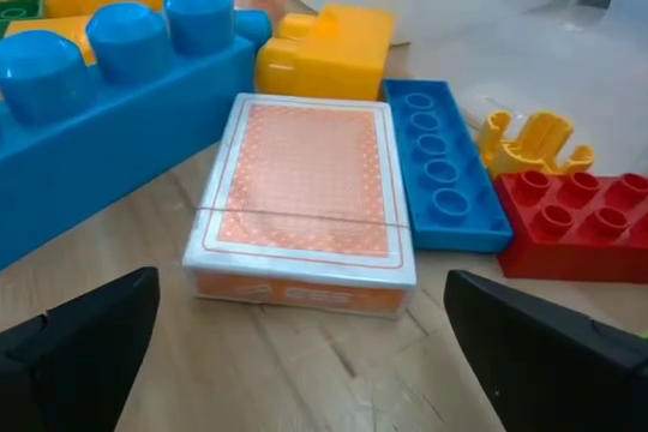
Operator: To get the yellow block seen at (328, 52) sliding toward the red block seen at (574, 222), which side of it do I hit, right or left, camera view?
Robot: Left.
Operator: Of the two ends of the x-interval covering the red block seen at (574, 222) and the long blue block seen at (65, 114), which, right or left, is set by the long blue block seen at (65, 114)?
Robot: Left.
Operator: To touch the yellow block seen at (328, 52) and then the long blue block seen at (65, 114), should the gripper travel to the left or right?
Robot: Left.
